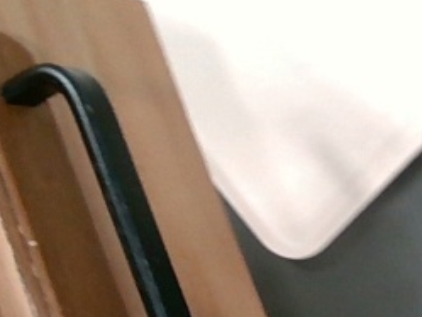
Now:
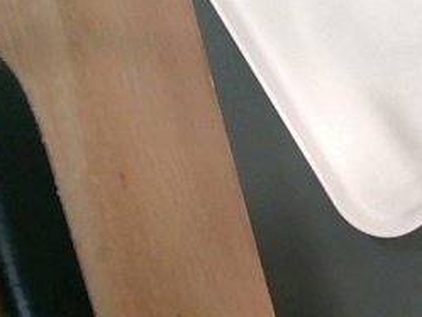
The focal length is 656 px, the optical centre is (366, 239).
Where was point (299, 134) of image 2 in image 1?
[227, 192]
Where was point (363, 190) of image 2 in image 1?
[281, 226]
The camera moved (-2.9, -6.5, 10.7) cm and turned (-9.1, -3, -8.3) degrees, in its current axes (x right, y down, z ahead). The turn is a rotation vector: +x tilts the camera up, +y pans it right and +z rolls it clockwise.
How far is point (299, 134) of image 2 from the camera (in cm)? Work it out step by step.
In image 1: (227, 192)
Lens distortion: small
Corrected for the turn = (227, 192) rotated by (9.1, 3, 8.3) degrees = (275, 69)
Parallax in y = 69 − 134 = -65 px
Pixels from centre = 69 − 239 = -170 px
Depth = (focal length × move down − pixels from centre × move ahead) / parallax = (656 × (-6.5) − (-170) × 10.7) / (-65) = (-4264 − (-1819)) / (-65) = -2445 / (-65) = 37.6 cm
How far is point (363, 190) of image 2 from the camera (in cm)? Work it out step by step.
In image 1: (281, 226)
Lens distortion: small
Corrected for the turn = (281, 226) rotated by (9.1, 3, 8.3) degrees = (325, 111)
Parallax in y = 111 − 190 = -79 px
Pixels from centre = 111 − 239 = -128 px
Depth = (focal length × move down − pixels from centre × move ahead) / parallax = (656 × (-6.5) − (-128) × 10.7) / (-79) = (-4264 − (-1369.6)) / (-79) = -2894.4 / (-79) = 36.6 cm
